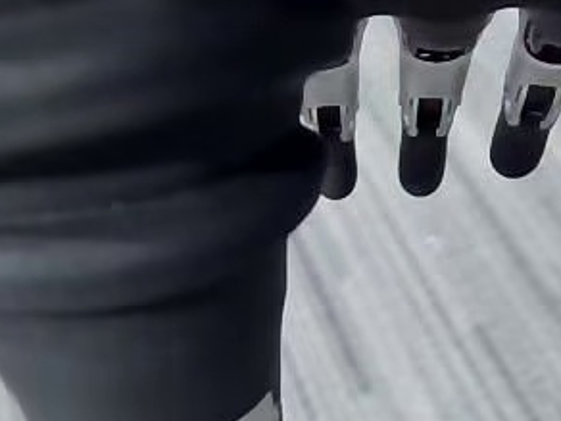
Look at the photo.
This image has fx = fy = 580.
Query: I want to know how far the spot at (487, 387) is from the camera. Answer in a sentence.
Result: The spot at (487, 387) has a depth from the camera of 0.555 m.
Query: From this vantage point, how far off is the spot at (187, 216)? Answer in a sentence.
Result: Looking through the camera, the spot at (187, 216) is about 0.052 m away.
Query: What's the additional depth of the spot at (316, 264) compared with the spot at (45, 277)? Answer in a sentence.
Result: How much farther the spot at (316, 264) is than the spot at (45, 277) from the camera: 0.668 m.
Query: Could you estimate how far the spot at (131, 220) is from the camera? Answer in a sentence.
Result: In this image, the depth of the spot at (131, 220) is roughly 0.053 m.
